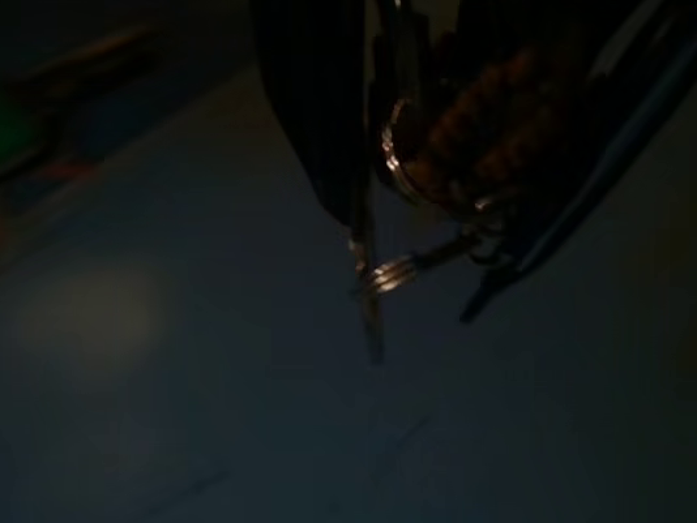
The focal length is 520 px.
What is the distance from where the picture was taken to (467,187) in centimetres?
8.1

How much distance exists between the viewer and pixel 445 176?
0.08 meters

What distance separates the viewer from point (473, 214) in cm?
8.3

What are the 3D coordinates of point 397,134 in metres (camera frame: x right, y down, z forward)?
(0.008, -0.020, 0.081)

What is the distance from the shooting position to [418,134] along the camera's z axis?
8.0 centimetres

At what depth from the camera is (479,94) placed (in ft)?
0.24

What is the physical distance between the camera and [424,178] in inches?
3.22

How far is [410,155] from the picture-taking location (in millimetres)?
81

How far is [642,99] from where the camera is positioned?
0.231 ft

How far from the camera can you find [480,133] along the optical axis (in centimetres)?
7.5
